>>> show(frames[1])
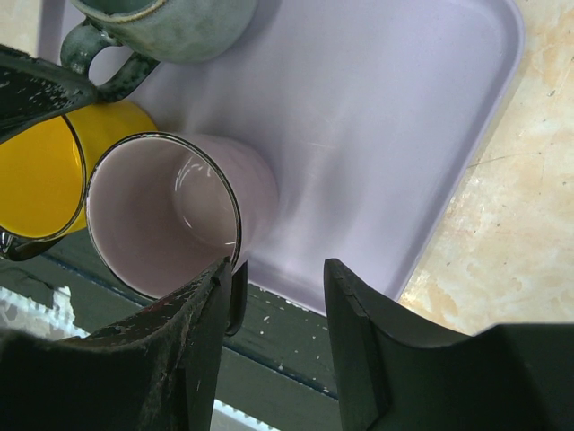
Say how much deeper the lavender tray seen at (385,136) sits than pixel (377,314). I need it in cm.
13.5
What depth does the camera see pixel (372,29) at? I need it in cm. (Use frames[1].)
21.1
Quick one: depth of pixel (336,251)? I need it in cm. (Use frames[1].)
24.8
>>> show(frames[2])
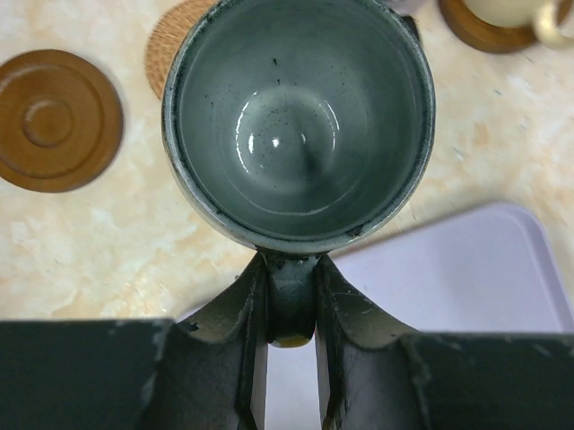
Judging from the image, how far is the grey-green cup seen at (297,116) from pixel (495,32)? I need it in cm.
24.0
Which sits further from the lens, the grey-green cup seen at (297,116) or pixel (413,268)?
pixel (413,268)
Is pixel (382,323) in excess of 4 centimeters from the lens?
yes
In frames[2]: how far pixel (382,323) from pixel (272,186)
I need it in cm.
6.6
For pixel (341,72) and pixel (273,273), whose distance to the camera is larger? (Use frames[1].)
pixel (273,273)
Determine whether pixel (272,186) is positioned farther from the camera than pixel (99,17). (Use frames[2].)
no
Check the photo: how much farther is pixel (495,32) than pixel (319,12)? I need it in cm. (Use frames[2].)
16.5
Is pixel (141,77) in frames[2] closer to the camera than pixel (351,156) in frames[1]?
no
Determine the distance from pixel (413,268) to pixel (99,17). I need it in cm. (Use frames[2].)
31.9
